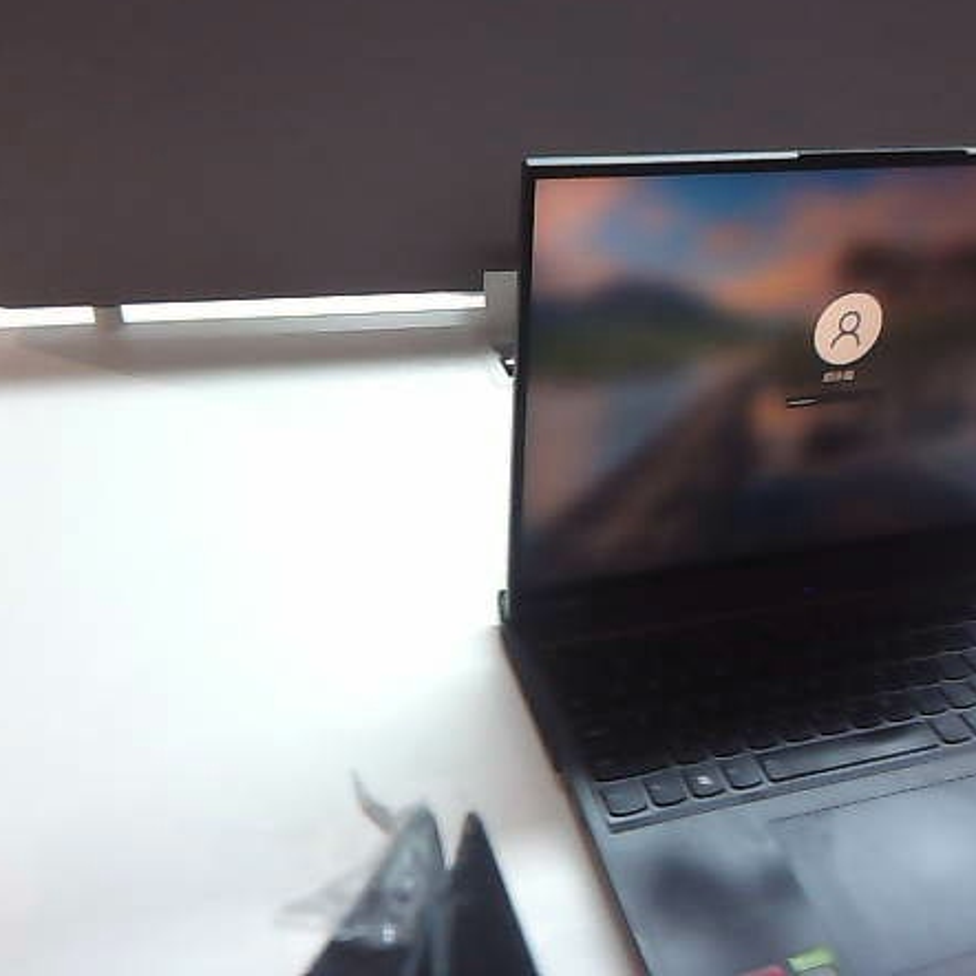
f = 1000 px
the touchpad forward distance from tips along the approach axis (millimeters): 223
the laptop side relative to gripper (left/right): right
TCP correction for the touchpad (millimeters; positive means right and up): +170, -285
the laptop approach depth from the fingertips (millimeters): 296
